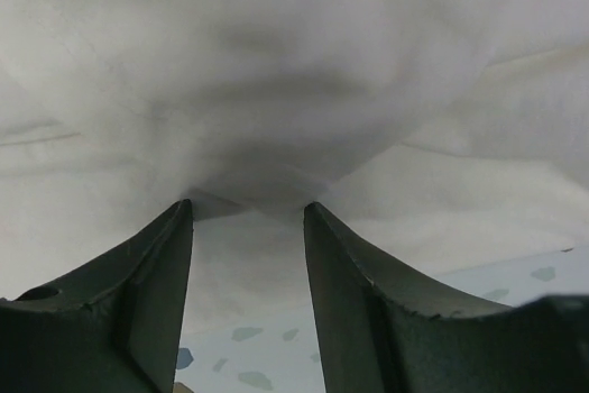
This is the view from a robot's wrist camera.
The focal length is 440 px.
the white cloth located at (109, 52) along-axis offset from the fingertips: 0.022m.
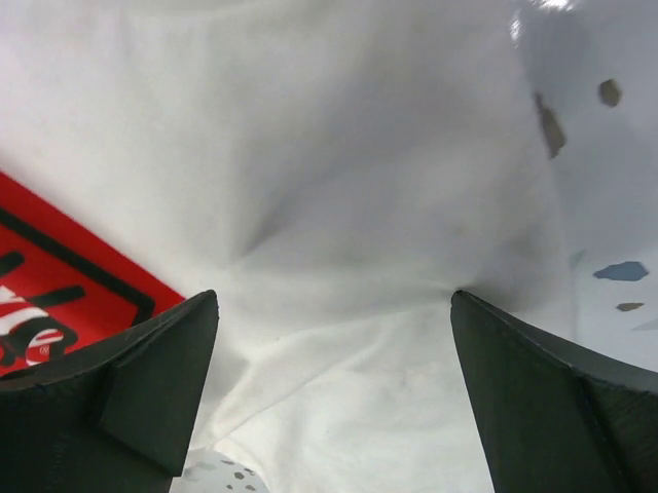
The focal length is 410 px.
the white cloth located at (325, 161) along-axis offset from the fingertips: 0.022m.
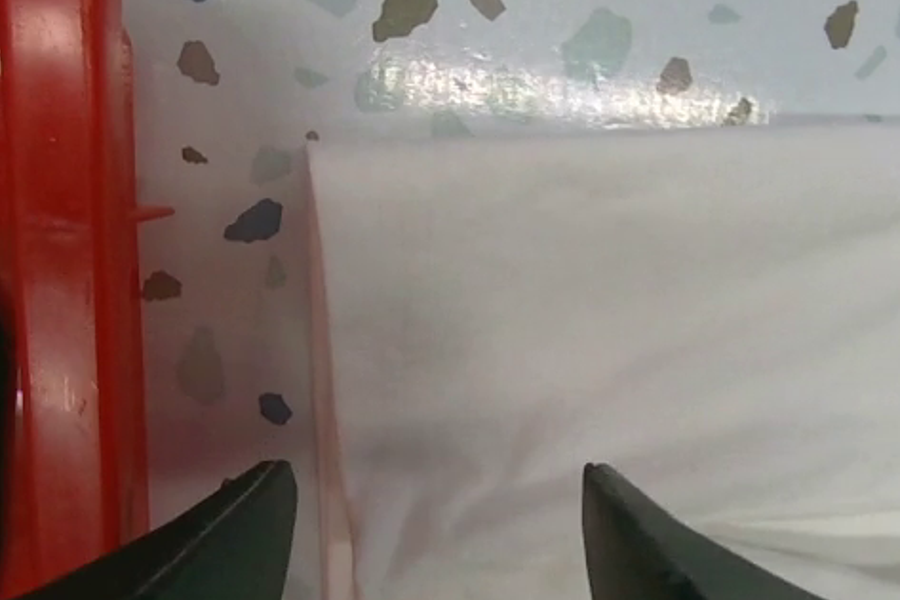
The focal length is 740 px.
the white cloth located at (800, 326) along-axis offset from the fingertips: 0.066m.
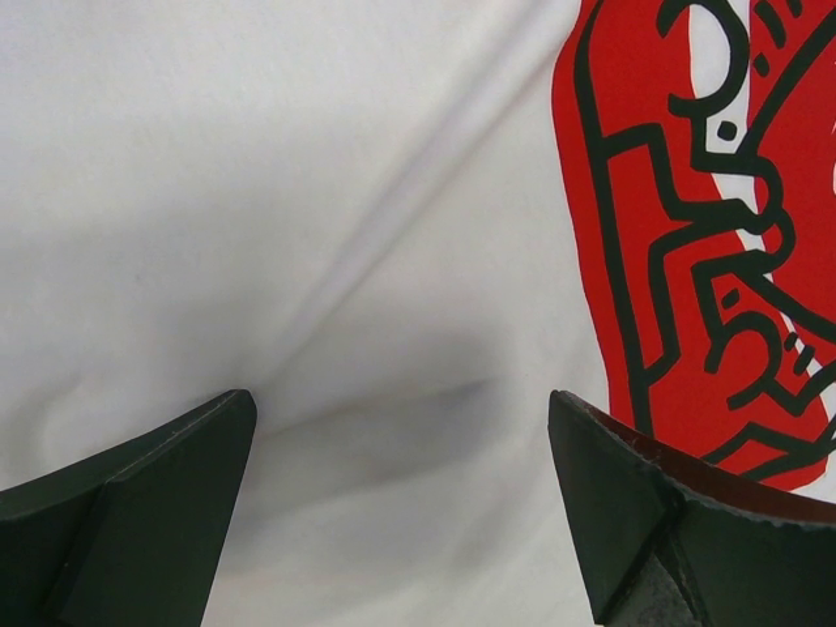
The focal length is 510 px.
the white cloth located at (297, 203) along-axis offset from the fingertips: 0.041m.
